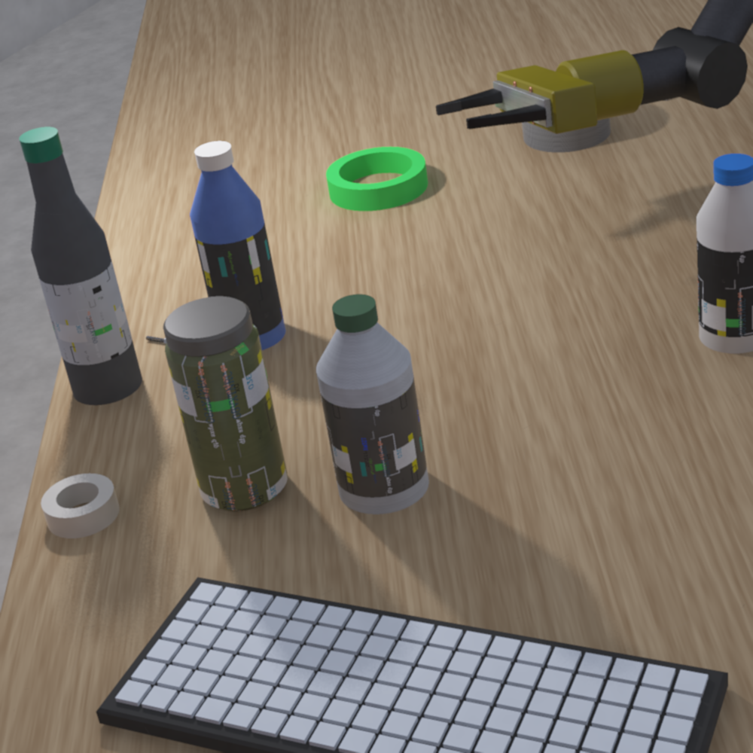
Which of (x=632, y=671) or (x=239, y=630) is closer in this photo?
(x=632, y=671)

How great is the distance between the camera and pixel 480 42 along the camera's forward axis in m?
1.848

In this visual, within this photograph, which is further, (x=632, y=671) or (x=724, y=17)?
(x=724, y=17)

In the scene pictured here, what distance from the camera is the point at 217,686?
0.901 meters

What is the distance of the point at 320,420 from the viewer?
3.829 feet

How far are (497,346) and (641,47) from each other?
26.76 inches

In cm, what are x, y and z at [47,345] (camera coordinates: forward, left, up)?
(262.2, 58.4, 5.6)

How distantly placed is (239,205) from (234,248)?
0.037 m

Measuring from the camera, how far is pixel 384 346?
100.4 cm

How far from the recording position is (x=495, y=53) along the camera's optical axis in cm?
180.7

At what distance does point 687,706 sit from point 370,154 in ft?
2.759

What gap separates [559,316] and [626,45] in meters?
0.639

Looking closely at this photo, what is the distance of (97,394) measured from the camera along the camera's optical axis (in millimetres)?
1227

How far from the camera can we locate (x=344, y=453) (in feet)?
3.394

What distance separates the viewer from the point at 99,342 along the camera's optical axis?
1.203m

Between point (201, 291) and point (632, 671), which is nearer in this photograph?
point (632, 671)

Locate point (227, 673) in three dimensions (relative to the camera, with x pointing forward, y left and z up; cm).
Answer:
(91.0, 9.2, -18.3)
